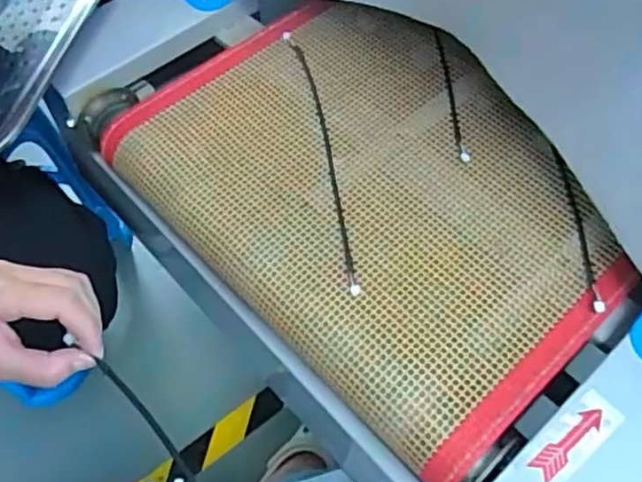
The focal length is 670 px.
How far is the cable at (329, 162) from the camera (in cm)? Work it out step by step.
Endpoints: (291, 32), (358, 297)
Actual size ≈ 22.3 cm
Size in pixels = √((358 − 291)² + (297 − 32)²) = 273 px
Distance from the camera = focal length × actual size / size in pixels = 670 × 22.3 / 273 = 54.7 cm
